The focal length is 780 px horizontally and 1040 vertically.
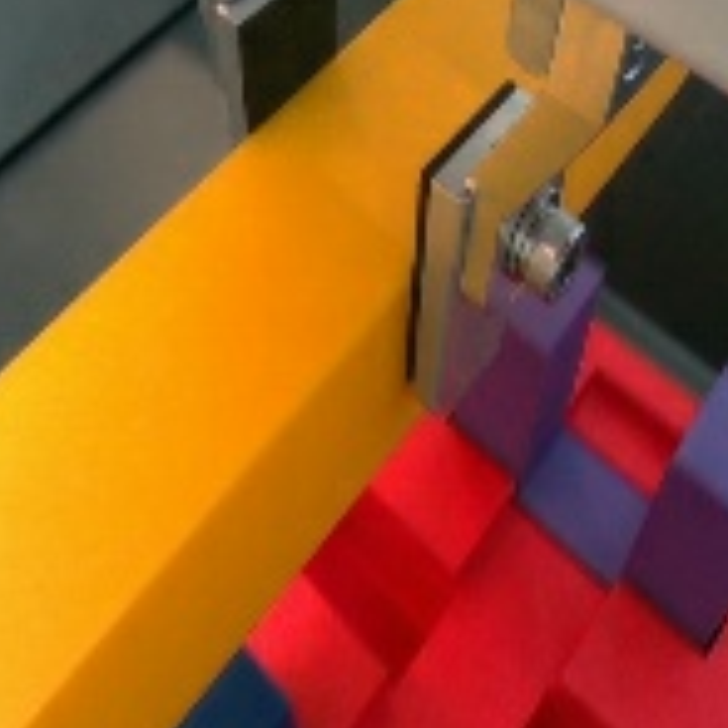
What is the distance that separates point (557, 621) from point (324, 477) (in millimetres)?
159

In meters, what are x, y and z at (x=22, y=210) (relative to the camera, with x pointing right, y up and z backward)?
(-0.186, 0.063, -0.416)

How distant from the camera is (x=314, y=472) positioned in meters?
0.122

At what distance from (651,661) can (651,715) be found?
0.044 ft

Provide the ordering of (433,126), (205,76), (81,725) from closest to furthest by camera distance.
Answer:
(81,725)
(433,126)
(205,76)

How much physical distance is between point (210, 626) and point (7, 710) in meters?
0.033

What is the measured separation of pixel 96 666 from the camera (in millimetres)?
94

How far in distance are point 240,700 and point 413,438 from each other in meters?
0.116

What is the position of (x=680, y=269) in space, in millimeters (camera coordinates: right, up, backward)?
(145, 32, -365)

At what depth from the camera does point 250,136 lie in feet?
0.452

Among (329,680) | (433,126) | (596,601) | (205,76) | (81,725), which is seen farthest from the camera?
(205,76)

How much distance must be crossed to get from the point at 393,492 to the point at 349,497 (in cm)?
13.5

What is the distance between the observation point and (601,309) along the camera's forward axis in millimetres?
364

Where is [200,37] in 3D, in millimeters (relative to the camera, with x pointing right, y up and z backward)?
(-100, 149, -476)

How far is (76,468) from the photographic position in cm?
10.4

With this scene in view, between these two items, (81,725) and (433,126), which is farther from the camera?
(433,126)

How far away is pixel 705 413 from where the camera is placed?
217mm

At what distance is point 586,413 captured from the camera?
0.977 ft

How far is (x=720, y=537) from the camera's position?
0.213 metres

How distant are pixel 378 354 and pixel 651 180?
0.310m

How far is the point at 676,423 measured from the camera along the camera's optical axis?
11.05 inches

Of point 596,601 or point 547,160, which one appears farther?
point 596,601

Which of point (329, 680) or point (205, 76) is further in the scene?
point (205, 76)
